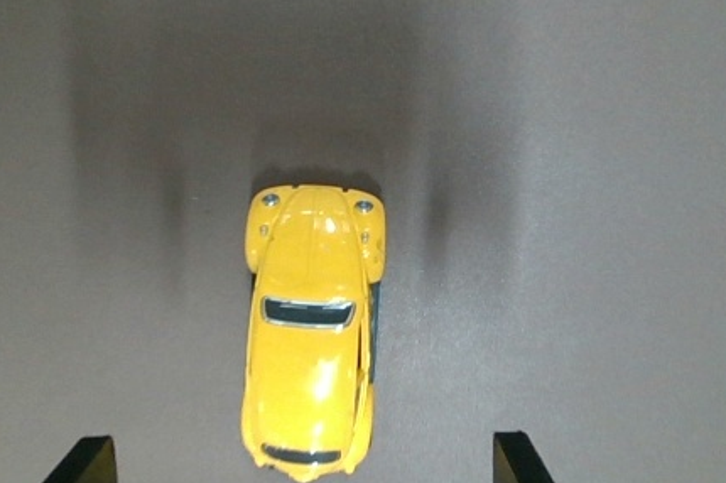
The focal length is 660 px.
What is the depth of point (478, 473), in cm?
23.4
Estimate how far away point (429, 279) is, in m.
0.225
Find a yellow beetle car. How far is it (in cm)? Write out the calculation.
Position in the image: (314, 237)
Opposite edges: (310, 480), (316, 186)
Size in the image = sqrt((316 - 310)**2 + (480 - 186)**2) = 294 px
Actual size ~ 9.2 cm
Depth = focal length * actual size / size in the image = 660 * 9.2 / 294 = 20.7 cm
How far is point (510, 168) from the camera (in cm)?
21.8
